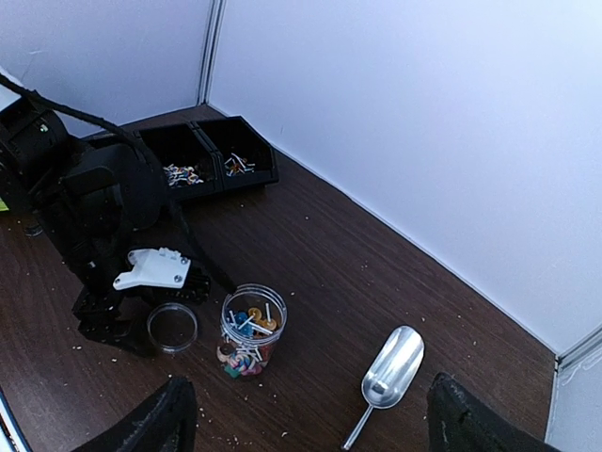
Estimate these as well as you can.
From the lens, the surface at column 70, row 262 is about 25 centimetres away.
The surface at column 132, row 379 lies at roughly 30 centimetres from the camera.
In the real scene, the surface at column 70, row 262 and the surface at column 132, row 379 are separated by 16 centimetres, point to point.
The distance from the camera to the surface at column 335, row 138 is 69 centimetres.
Straight-line distance, the surface at column 236, row 185 to the surface at column 213, row 55: 50 centimetres.
Seen from the camera, the surface at column 53, row 135 lies at a depth of 21 centimetres.
The surface at column 108, row 253 sits 26 centimetres from the camera.
